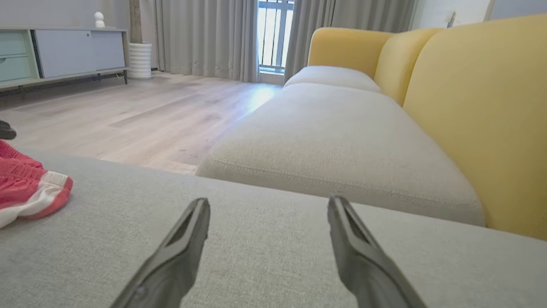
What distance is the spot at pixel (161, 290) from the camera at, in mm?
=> Around 66 mm.
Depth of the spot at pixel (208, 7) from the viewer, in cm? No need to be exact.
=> Around 365 cm.
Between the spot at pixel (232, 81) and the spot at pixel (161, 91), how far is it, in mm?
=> Around 1100 mm.
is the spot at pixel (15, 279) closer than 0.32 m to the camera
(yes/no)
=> Yes.
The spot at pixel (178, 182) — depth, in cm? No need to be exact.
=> Around 38 cm.
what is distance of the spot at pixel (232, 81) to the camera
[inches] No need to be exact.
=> Around 145 in.
